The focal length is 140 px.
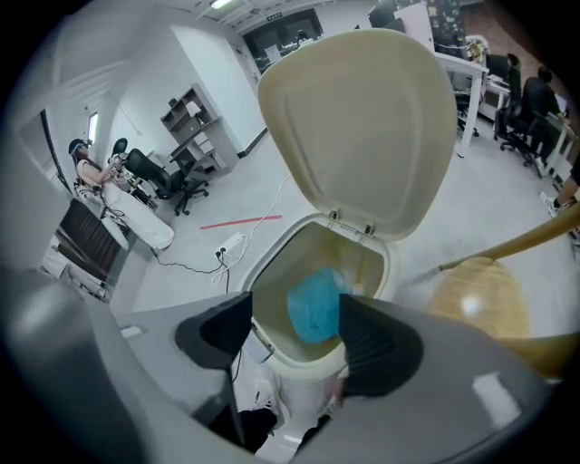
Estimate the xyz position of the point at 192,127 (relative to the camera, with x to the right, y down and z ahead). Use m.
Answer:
(-1.528, -1.521, 1.504)

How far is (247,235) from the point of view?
2.918 ft

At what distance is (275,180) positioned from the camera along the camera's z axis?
116.6cm

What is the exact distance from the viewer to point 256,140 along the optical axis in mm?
2229

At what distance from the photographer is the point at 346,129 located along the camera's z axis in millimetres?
95

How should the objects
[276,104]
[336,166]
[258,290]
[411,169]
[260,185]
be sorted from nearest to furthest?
1. [411,169]
2. [276,104]
3. [336,166]
4. [258,290]
5. [260,185]

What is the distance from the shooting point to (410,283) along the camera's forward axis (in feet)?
1.409

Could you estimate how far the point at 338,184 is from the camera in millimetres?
175

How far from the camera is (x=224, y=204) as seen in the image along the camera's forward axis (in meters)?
1.261

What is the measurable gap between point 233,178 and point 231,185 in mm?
149

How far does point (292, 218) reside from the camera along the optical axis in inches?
32.94

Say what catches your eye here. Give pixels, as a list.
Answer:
- bin (272, 337)
- blue trash (314, 303)

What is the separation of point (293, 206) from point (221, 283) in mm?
663

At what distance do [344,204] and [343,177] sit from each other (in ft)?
0.201

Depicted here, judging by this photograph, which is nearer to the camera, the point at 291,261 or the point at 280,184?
the point at 291,261

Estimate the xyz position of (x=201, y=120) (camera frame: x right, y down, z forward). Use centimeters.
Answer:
(-125.1, -145.4, 136.4)

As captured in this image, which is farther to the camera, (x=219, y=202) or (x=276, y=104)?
(x=219, y=202)

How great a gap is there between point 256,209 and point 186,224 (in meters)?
1.041
